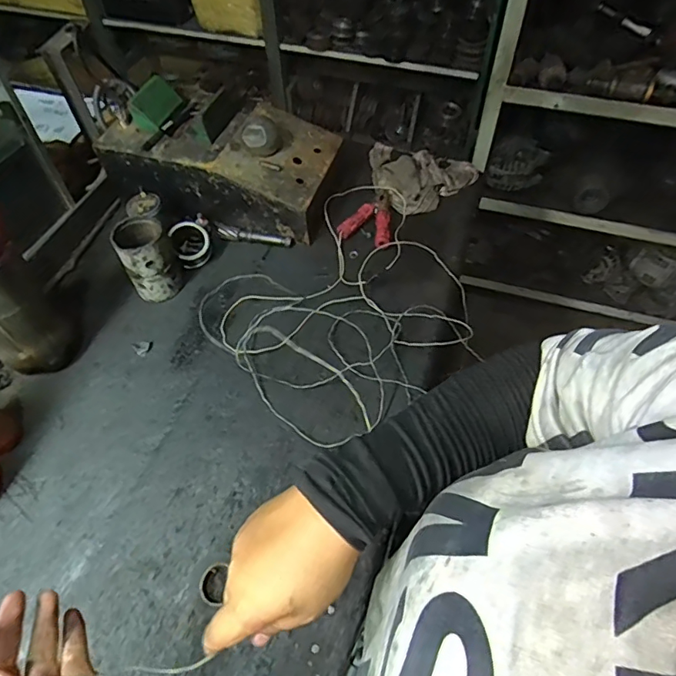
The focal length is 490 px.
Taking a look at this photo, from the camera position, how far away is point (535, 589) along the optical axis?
21.6 cm

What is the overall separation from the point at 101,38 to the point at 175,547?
1.808 metres

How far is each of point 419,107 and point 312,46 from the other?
14.47 inches

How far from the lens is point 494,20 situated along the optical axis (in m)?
1.201

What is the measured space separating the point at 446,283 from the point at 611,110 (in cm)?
67.4

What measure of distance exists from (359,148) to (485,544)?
2.614ft

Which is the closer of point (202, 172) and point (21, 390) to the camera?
point (21, 390)

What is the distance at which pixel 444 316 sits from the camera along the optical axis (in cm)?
69.3

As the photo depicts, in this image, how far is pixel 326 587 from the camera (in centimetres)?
29.6

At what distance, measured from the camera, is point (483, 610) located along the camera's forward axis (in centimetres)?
22.9

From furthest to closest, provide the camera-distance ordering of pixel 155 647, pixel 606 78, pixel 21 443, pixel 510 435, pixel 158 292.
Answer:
pixel 606 78, pixel 158 292, pixel 21 443, pixel 155 647, pixel 510 435

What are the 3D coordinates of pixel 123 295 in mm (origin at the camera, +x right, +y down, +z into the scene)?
(-318, -63, 731)

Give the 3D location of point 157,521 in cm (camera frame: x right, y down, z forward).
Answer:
(-20.3, 20.6, 55.4)

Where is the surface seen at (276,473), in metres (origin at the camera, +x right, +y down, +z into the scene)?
(-0.073, 0.160, 0.585)

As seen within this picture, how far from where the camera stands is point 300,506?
0.314 m

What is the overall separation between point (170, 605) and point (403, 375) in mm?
370

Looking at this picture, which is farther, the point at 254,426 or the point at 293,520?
the point at 254,426

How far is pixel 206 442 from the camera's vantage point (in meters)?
0.603

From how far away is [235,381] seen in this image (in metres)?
0.642

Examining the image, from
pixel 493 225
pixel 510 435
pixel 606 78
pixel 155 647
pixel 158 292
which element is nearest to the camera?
pixel 510 435

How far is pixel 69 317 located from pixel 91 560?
321mm

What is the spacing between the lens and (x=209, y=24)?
155.8 centimetres

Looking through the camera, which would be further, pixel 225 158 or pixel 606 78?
pixel 606 78
